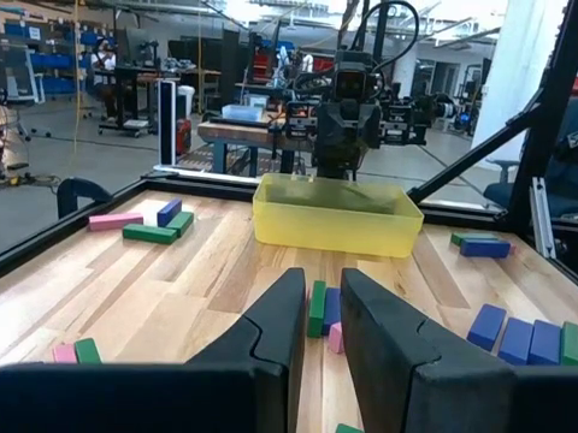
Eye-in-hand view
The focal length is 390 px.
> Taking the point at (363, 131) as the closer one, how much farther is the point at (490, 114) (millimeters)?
3239 mm
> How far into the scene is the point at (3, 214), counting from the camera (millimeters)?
2768 mm
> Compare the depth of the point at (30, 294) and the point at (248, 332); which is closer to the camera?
The point at (248, 332)
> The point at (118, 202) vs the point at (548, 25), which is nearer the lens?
The point at (118, 202)
